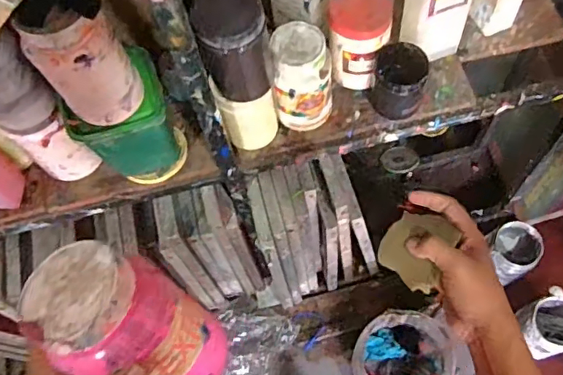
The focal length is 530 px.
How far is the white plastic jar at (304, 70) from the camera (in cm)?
84.1
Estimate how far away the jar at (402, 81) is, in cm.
89.4
